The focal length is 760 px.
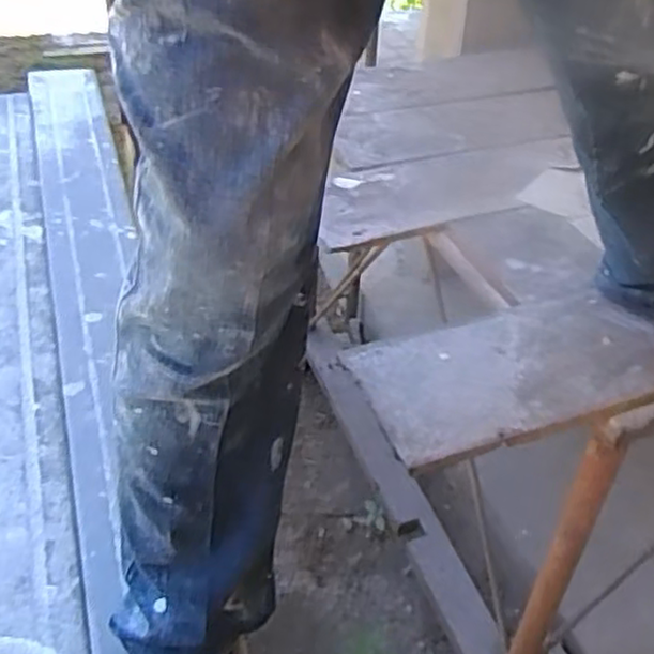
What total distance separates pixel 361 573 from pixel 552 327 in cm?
93.1

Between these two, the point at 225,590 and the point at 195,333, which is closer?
the point at 195,333

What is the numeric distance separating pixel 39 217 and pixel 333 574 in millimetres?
979

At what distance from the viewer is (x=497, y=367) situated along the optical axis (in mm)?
965

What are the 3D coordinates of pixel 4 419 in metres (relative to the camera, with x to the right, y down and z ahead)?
(-0.399, 0.110, 1.005)

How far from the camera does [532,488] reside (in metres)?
1.70

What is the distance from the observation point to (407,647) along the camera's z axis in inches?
63.30

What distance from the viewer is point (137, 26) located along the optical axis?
42.4cm

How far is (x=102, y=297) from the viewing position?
1172mm

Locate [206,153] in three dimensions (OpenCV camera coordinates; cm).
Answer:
(-6.7, -10.0, 43.2)

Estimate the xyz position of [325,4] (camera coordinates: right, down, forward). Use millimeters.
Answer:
(0, -192, 440)

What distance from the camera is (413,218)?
1210mm

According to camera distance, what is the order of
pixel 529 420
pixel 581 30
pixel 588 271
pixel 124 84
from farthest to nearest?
1. pixel 588 271
2. pixel 529 420
3. pixel 581 30
4. pixel 124 84

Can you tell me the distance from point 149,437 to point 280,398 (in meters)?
0.11

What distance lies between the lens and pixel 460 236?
1176 millimetres

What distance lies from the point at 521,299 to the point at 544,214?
221 millimetres

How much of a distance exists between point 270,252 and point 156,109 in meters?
0.10

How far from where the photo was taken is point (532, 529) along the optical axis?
1.67 meters

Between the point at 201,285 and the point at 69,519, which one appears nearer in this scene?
the point at 201,285

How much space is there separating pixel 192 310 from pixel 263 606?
1.262 feet

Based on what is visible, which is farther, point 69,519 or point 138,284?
point 69,519

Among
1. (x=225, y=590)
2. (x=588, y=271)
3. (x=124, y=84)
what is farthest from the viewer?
(x=588, y=271)

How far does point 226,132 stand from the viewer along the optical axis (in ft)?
1.41
